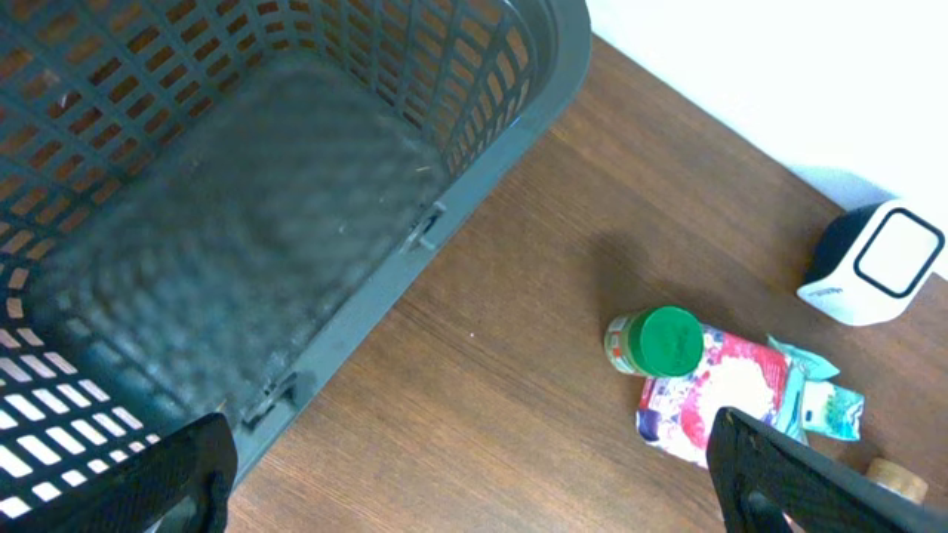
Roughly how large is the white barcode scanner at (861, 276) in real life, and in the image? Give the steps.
True size ~ 13.8 cm
Edge pixels: (834, 317), (908, 207)
Size in pixels = sqrt((908 - 834)**2 + (317 - 207)**2) = 133 px
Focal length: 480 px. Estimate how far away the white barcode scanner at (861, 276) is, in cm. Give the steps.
Depth = focal length * true size / size in pixels = 480 * 13.8 / 133 = 49.8 cm
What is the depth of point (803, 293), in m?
0.564
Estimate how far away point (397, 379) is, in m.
0.485
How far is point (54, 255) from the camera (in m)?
0.413
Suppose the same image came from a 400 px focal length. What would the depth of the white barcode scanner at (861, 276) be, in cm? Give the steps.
Depth = focal length * true size / size in pixels = 400 * 13.8 / 133 = 41.5 cm
